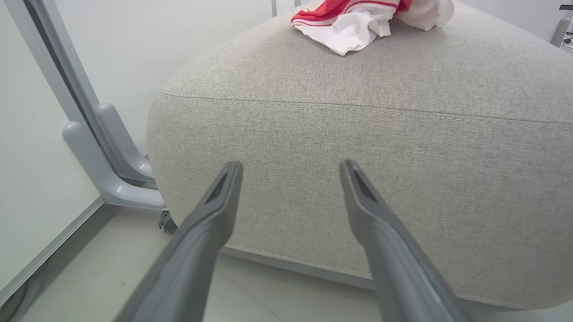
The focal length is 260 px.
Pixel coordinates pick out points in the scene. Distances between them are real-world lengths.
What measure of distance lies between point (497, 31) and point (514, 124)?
17.6 centimetres

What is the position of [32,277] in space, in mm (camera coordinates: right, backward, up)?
(-492, -499, -226)

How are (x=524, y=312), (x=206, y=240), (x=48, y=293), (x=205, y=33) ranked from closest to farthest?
(x=206, y=240)
(x=524, y=312)
(x=48, y=293)
(x=205, y=33)

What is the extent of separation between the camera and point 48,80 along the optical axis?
0.438m

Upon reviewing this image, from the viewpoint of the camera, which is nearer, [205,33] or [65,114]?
[65,114]

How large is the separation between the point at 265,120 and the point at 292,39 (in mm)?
136

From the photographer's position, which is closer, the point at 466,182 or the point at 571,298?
the point at 466,182

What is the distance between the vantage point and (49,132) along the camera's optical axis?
454 millimetres

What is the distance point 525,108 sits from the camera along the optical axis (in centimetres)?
19.7

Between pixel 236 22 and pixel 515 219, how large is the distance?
109.8 cm

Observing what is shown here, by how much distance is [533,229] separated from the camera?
21.2 centimetres

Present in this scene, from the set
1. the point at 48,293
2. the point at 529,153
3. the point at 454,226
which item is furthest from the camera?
the point at 48,293

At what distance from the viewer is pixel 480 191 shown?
21.4 centimetres

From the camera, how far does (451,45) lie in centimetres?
26.4

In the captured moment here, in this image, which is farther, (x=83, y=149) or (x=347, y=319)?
(x=83, y=149)

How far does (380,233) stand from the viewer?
0.072m

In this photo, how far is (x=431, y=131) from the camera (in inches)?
8.48

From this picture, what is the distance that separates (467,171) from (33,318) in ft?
2.230

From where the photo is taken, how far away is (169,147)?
31.8cm

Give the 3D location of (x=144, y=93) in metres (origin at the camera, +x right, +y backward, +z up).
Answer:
(-0.358, -0.652, 0.171)

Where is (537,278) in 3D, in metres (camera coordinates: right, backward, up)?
(0.253, -0.240, -0.120)

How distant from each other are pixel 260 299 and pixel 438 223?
326 millimetres

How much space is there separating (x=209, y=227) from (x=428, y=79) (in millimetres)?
240
